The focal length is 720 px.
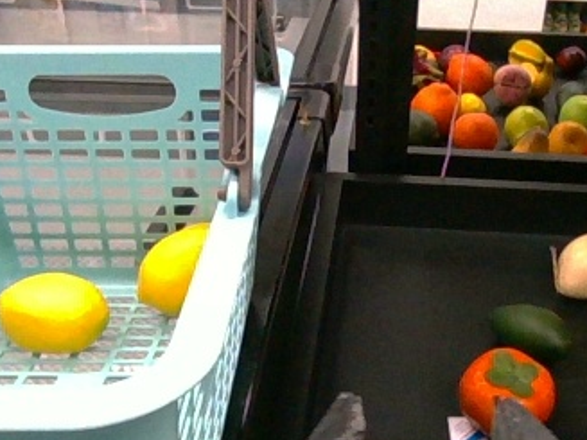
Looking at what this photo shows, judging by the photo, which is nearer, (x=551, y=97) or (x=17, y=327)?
(x=17, y=327)

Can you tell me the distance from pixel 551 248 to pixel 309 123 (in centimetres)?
36.1

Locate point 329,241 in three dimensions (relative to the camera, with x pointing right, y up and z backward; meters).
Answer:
(0.042, -0.025, -0.819)

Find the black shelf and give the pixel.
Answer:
(388,288)

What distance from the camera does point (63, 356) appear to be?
51.3 cm

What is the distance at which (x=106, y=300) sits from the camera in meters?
0.53

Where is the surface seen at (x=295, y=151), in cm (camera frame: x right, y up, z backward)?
(0.4, 7.7, -83.4)

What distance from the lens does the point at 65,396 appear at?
0.20m

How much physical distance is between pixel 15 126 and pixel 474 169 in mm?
668

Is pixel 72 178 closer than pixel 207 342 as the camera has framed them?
No

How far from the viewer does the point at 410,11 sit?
0.92 meters

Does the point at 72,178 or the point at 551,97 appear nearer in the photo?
the point at 72,178

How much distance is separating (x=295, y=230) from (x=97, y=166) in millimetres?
196

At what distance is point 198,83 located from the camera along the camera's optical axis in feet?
1.73

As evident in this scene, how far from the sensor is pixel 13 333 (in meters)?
0.50

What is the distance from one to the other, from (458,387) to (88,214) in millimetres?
386

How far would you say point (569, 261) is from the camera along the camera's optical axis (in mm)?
820

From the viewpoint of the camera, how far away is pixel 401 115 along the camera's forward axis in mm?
975

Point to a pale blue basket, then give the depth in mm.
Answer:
(4,424), 194 mm
